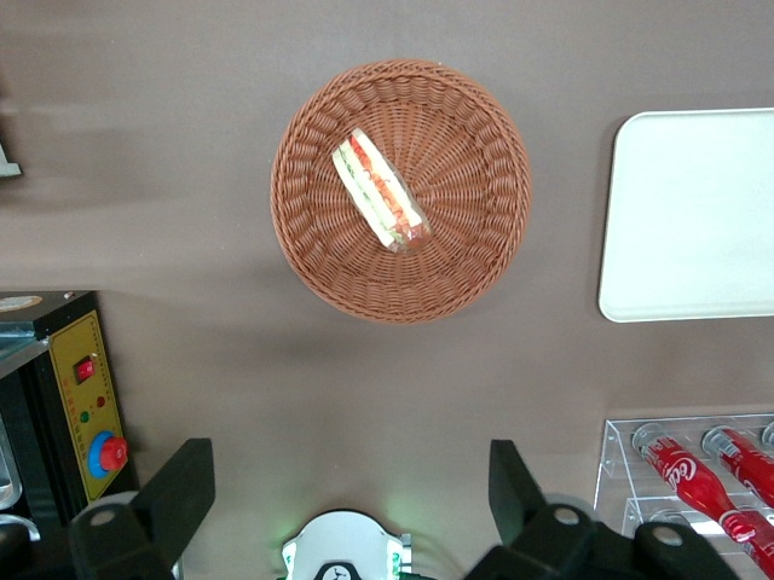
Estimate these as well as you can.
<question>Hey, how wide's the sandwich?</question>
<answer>Best guess: 0.054m.</answer>
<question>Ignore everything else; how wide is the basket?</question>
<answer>Somewhere near 0.290m.</answer>
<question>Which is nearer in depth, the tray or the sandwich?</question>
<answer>Should be the sandwich.</answer>
